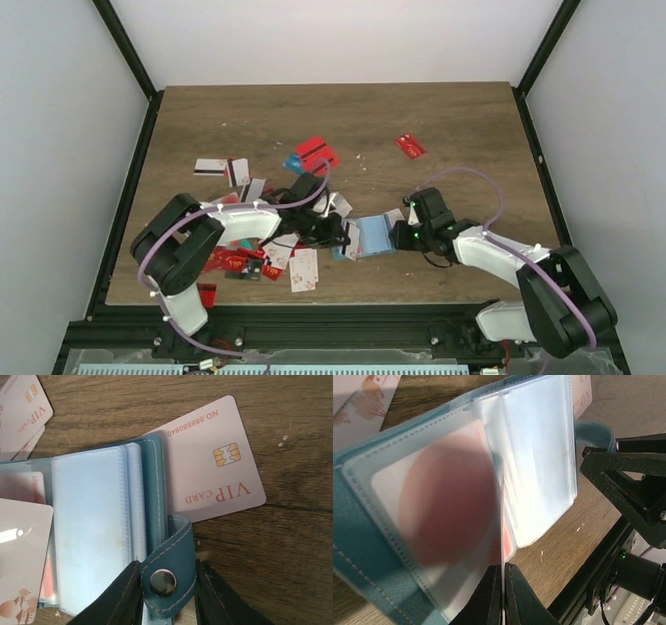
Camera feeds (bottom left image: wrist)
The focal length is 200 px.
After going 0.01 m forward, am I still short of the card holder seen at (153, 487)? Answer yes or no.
yes
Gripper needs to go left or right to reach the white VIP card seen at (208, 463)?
right
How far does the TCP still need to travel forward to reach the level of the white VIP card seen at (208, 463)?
2.7 cm
